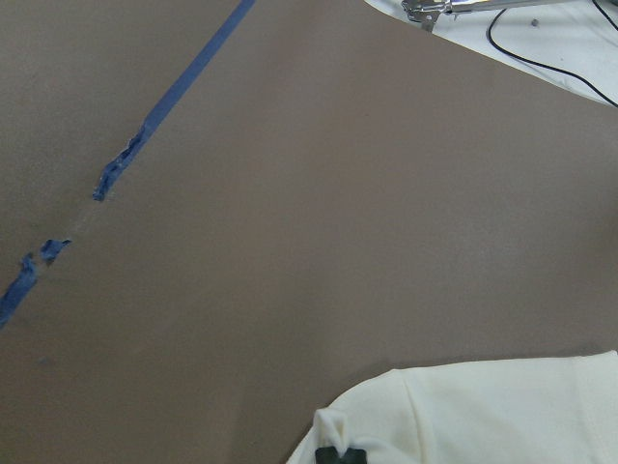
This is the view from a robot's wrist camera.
0.1m: is pixel (x=211, y=173) farther than that from the camera? yep
Give me the direct distance from pixel (x=67, y=134) to pixel (x=522, y=14). Close to 0.596m.
Guess how far pixel (x=470, y=111) is from the lens. Its depth is about 0.337m.
From this vantage point, how far off is pixel (x=522, y=14)? 0.602m or so.
Tell me the distance from the camera to pixel (x=474, y=372). It's roughly 0.240m from the lens.
For this image, is pixel (x=89, y=379) less than 0.12m away from the camera? nope
distance from camera to pixel (x=492, y=416)? It's about 0.230m away.
how far away is pixel (x=67, y=134) from the camera in this shot 0.265m, roughly.
